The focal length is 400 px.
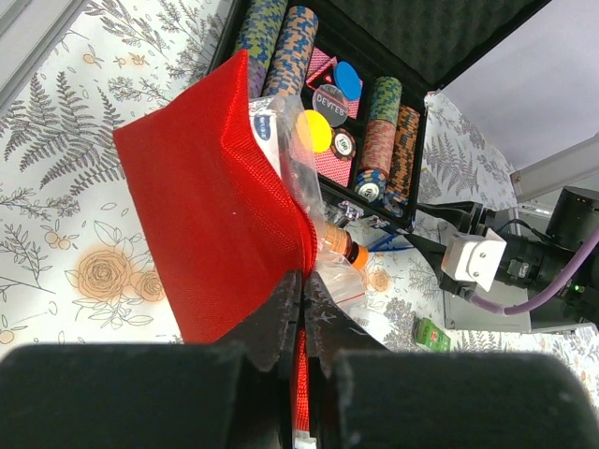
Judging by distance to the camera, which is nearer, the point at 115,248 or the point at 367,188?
the point at 115,248

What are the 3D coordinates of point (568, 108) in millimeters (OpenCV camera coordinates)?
(432, -186, 633)

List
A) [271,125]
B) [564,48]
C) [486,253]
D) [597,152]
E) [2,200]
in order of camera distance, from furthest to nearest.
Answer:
[564,48], [597,152], [486,253], [2,200], [271,125]

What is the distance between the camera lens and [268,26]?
0.42 m

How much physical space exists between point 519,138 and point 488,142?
0.06 meters

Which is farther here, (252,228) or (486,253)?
(486,253)

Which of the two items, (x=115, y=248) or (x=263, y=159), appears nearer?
(x=263, y=159)

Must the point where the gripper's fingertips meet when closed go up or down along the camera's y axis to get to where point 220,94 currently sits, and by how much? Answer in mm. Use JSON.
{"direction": "up", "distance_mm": 74}

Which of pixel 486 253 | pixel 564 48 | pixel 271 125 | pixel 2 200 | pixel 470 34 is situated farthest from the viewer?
pixel 564 48

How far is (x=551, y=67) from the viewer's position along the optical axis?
0.58 meters

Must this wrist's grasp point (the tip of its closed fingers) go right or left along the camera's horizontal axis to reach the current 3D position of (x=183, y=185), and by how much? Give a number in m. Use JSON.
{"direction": "left", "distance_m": 0.051}

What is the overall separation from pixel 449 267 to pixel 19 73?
0.41 meters

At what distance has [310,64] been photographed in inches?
19.14

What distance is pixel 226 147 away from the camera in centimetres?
15.7

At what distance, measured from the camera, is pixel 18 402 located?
32 millimetres

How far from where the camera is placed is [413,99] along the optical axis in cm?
55.4

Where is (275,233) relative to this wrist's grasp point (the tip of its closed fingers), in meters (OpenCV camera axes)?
(-0.009, -0.017, 0.001)

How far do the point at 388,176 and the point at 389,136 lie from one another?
5.0 cm

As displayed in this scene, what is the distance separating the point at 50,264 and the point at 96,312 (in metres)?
0.05

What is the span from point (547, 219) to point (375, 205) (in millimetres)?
271

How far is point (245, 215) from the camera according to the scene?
0.512 ft

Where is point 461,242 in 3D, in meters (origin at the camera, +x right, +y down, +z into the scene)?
(0.152, 0.017, 0.372)

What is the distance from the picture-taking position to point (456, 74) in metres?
0.55

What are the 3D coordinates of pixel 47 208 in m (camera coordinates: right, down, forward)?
(-0.199, -0.013, 0.319)

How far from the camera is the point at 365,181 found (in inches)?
18.91

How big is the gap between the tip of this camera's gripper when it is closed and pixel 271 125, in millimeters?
73
